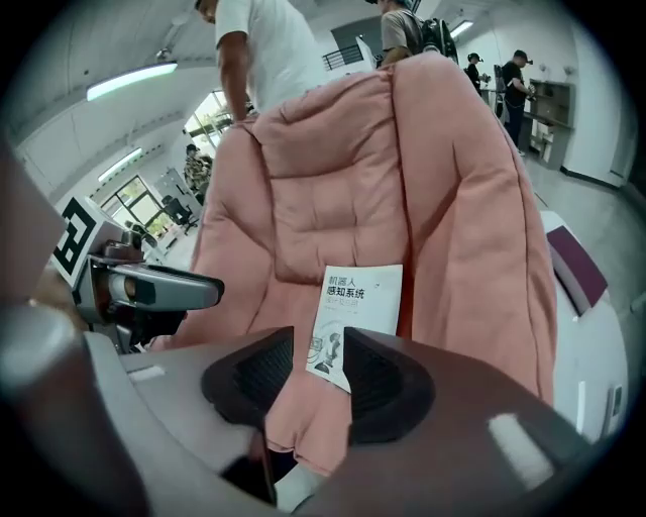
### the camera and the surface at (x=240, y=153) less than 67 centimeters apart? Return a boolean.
true

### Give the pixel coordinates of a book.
(x=358, y=317)

